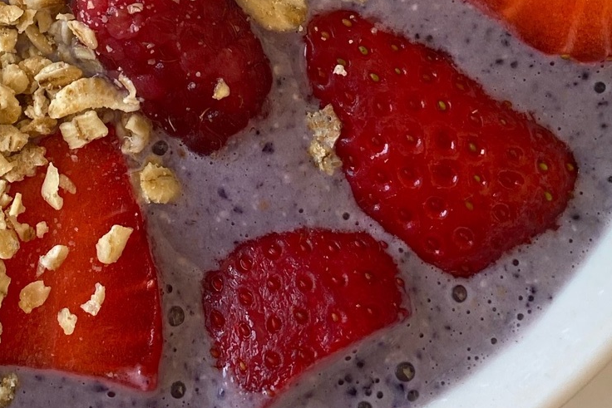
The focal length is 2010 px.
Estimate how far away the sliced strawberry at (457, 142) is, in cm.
22.8
